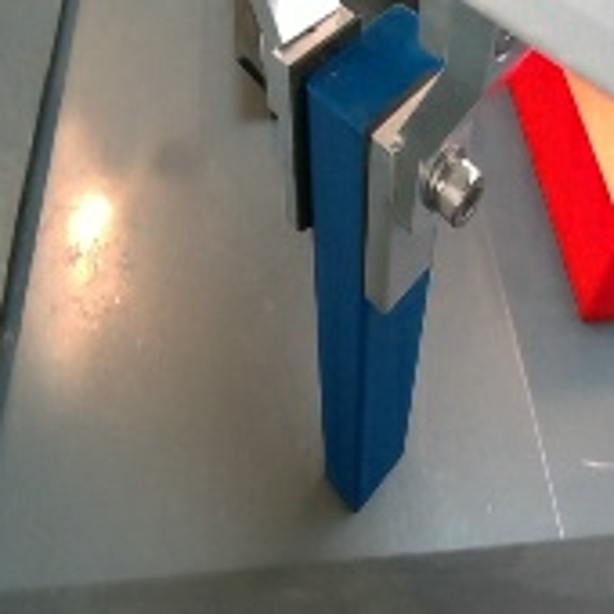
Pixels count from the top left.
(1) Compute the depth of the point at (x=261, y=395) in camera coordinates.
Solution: 263 mm
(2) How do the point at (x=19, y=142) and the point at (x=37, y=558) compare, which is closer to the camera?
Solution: the point at (x=37, y=558)
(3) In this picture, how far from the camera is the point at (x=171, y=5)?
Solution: 401 mm
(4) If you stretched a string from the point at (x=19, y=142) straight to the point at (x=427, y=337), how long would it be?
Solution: 239 mm
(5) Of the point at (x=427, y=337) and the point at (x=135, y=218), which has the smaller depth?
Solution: the point at (x=427, y=337)
